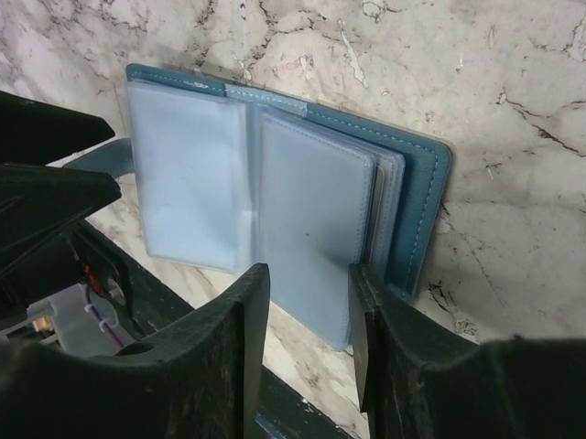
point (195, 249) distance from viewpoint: 21.6 centimetres
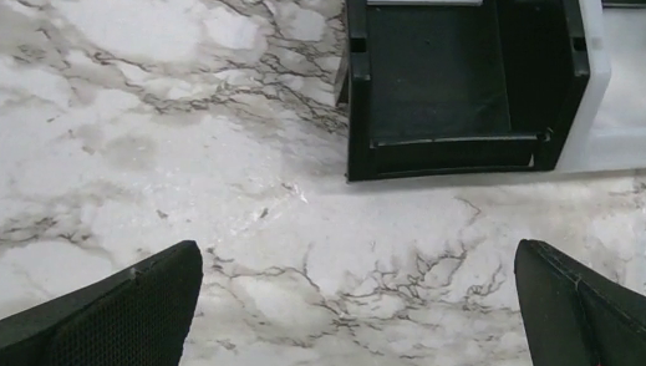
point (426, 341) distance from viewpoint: 30.7 centimetres
